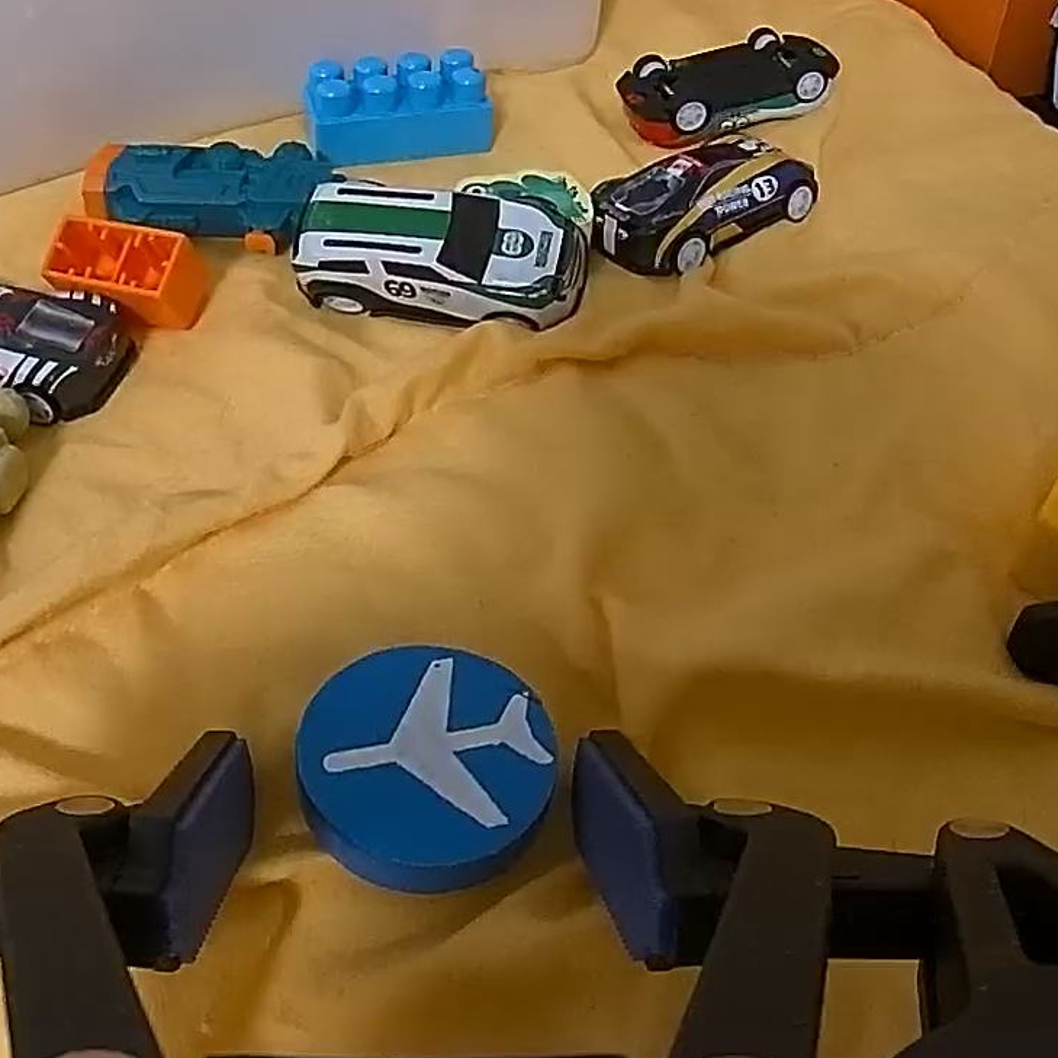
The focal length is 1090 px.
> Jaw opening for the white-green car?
0.026 metres.
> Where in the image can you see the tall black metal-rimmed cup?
No tall black metal-rimmed cup visible.
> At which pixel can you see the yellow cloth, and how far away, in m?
column 558, row 499, 0.185 metres
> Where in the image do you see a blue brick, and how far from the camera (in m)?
column 396, row 106, 0.265 metres
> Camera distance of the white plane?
0.149 metres.
